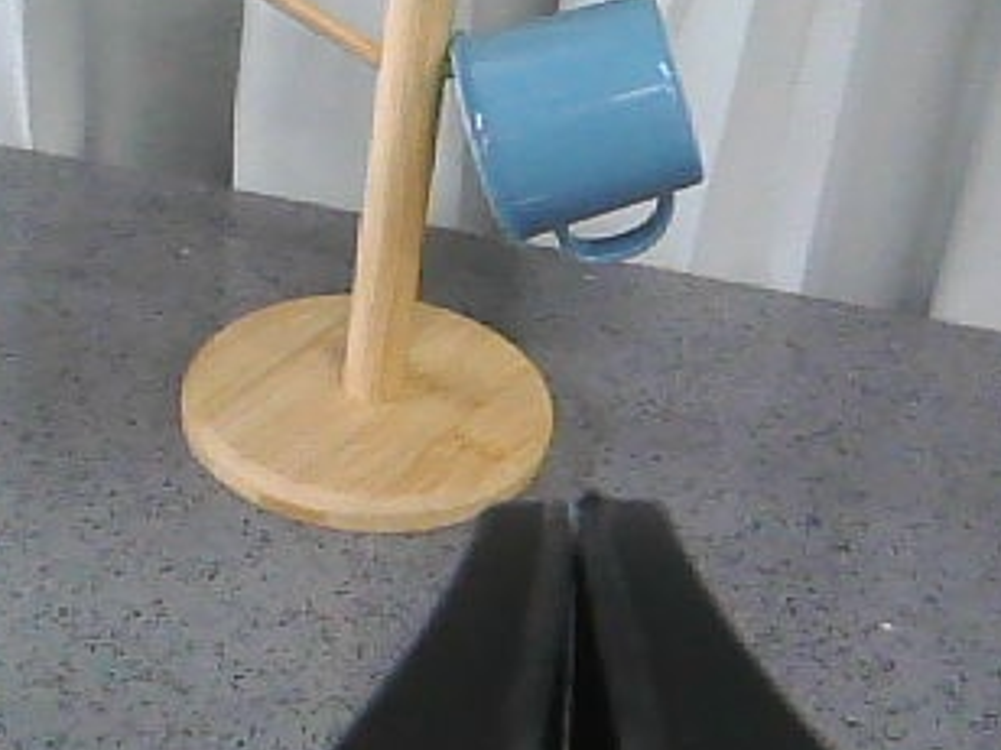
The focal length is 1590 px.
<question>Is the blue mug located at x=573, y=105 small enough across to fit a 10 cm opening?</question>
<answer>Yes</answer>
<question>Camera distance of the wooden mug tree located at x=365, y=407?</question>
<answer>55.6 cm</answer>
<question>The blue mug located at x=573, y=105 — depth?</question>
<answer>48.9 cm</answer>
